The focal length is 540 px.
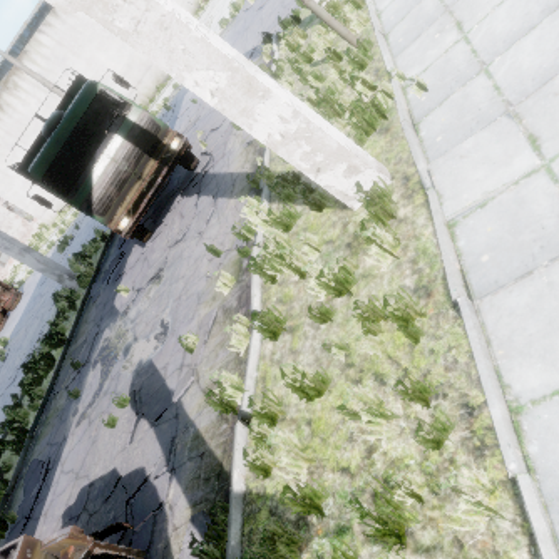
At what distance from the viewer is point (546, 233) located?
4715 mm

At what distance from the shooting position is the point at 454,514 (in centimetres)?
385

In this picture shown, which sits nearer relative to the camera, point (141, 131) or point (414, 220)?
point (414, 220)

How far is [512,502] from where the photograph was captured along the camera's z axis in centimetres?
393

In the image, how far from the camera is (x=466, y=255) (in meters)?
5.26

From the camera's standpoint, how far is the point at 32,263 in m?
18.0

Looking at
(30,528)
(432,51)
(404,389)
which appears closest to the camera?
(404,389)

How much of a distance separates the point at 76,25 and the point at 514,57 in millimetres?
28267

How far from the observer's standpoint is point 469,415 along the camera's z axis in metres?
4.46

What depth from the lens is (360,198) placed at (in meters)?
6.37

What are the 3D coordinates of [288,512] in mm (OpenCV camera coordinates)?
(30, 2138, 5394)

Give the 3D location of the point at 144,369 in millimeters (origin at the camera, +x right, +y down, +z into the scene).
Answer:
(-2553, 1627, 9963)

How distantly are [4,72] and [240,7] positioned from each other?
1685 centimetres

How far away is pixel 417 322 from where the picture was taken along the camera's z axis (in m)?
5.32

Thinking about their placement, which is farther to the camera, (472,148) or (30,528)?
(30,528)

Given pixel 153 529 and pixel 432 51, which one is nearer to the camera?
pixel 153 529

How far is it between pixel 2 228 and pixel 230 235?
44.5 metres

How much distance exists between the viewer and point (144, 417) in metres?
8.90

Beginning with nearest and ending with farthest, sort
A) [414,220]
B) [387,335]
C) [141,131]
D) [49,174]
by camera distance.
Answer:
1. [387,335]
2. [414,220]
3. [141,131]
4. [49,174]

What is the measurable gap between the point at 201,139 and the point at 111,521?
34.7 ft

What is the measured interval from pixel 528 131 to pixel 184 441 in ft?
18.3

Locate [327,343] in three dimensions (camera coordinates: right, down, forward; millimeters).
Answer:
(473, 669, 6185)

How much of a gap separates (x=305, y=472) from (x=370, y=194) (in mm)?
3095
